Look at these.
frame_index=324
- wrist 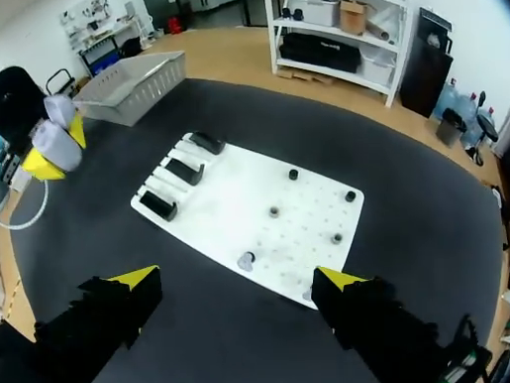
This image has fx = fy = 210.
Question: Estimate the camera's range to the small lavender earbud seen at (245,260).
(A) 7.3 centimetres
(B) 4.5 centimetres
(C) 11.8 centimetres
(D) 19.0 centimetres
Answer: (D) 19.0 centimetres

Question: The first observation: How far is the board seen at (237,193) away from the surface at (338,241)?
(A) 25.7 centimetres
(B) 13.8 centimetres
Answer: (B) 13.8 centimetres

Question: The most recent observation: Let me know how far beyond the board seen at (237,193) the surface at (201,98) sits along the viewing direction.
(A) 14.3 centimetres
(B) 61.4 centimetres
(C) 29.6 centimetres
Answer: (A) 14.3 centimetres

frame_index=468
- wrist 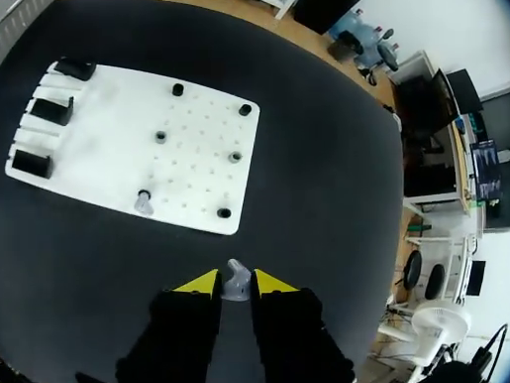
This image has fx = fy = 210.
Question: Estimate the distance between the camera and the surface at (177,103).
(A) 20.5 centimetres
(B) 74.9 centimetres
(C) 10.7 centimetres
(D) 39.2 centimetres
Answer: (A) 20.5 centimetres

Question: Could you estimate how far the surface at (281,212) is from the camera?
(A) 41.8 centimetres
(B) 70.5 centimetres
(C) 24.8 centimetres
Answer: (C) 24.8 centimetres

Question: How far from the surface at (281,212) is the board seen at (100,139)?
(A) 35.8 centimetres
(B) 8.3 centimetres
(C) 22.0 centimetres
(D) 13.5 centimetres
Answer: (C) 22.0 centimetres

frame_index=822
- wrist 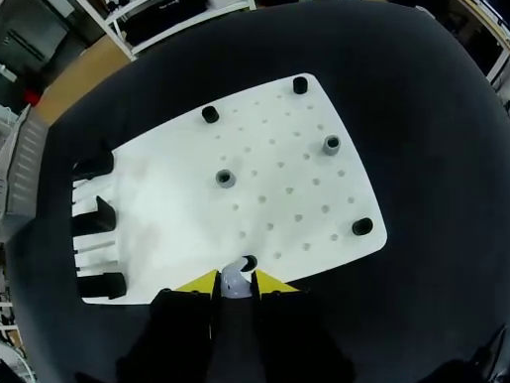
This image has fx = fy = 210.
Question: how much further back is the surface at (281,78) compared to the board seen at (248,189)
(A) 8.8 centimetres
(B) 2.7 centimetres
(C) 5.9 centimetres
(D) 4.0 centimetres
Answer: (B) 2.7 centimetres

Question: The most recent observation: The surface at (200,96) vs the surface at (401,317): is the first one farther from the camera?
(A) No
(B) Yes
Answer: (B) Yes

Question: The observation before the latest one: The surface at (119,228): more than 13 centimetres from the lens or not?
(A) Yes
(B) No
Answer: (A) Yes

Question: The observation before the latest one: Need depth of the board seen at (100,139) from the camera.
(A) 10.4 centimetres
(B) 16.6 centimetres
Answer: (B) 16.6 centimetres

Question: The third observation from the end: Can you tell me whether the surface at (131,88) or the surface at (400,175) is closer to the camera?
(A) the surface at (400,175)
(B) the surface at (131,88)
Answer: (A) the surface at (400,175)

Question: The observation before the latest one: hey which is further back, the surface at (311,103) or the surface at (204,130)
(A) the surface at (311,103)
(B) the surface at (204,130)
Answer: (A) the surface at (311,103)

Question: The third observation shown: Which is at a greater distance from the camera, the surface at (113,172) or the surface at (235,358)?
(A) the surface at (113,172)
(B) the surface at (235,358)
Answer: (A) the surface at (113,172)

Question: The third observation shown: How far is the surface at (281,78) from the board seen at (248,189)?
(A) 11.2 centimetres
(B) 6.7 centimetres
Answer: (A) 11.2 centimetres

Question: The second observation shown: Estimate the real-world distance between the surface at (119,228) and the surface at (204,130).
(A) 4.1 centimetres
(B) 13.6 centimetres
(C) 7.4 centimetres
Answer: (B) 13.6 centimetres

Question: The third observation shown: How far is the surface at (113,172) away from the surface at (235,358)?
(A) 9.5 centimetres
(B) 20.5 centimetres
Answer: (B) 20.5 centimetres

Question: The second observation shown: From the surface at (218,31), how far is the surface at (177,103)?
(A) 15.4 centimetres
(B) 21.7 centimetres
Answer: (A) 15.4 centimetres

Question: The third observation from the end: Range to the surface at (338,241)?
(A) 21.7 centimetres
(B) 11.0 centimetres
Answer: (A) 21.7 centimetres

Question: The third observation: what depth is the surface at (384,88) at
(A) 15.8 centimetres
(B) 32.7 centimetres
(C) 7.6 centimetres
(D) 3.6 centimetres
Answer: (A) 15.8 centimetres

